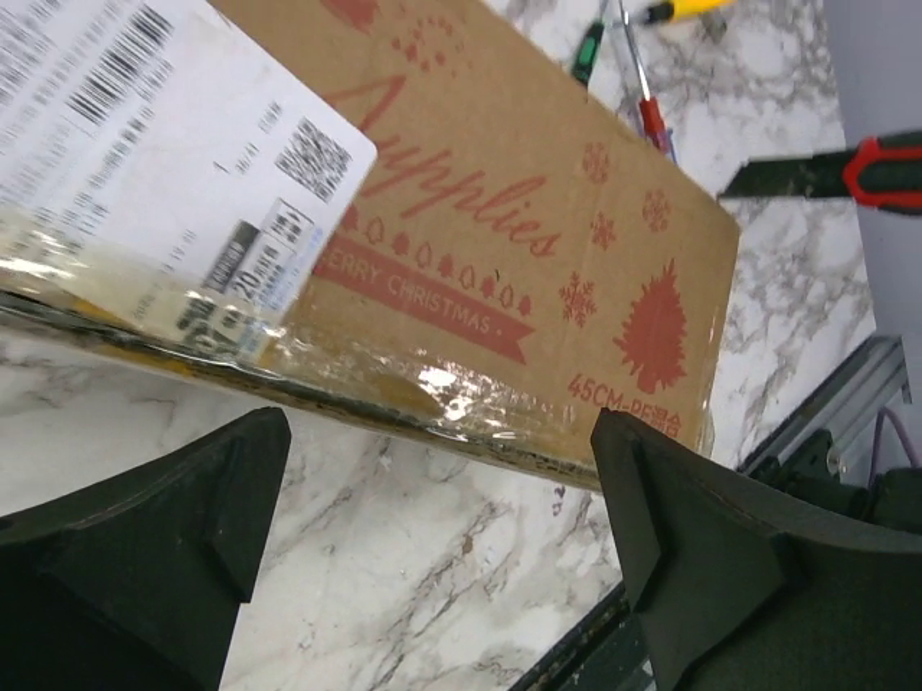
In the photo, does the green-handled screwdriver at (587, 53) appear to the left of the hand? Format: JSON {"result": false}
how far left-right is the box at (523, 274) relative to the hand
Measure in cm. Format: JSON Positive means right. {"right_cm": 2.6}
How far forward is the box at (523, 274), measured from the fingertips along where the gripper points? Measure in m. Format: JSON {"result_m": 0.062}
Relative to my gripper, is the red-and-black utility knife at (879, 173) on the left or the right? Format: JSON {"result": "right"}
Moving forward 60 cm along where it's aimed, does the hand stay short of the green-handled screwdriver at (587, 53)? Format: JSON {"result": false}
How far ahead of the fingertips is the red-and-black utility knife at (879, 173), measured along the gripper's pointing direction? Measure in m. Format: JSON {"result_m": 0.105}
